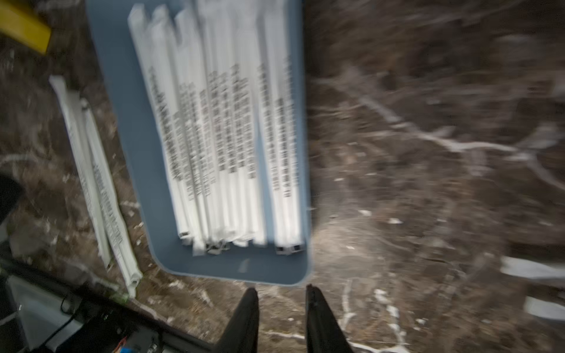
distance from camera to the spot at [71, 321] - 36.9 centimetres
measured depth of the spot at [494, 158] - 16.3 centimetres
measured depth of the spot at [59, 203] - 32.3 centimetres
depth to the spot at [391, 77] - 16.8 centimetres
